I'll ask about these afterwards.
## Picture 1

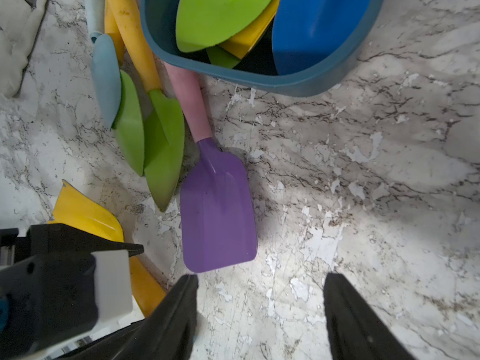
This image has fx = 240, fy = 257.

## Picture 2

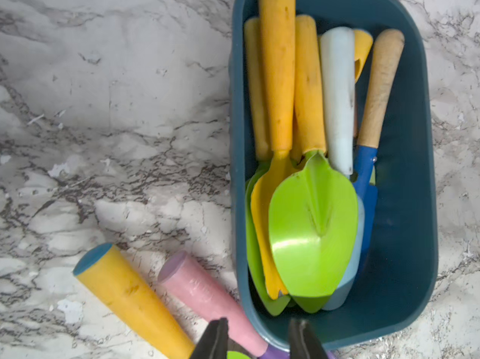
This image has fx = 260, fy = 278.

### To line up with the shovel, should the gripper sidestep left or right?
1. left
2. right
2

